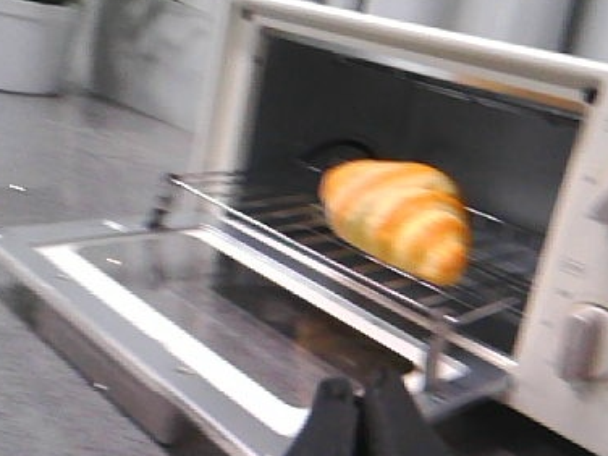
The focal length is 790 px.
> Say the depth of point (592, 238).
Somewhere near 14.4 in.
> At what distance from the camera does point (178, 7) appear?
I'd estimate 45.6 in.
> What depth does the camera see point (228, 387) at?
It's about 14.4 in away.
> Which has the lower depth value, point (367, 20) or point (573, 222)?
Should be point (573, 222).
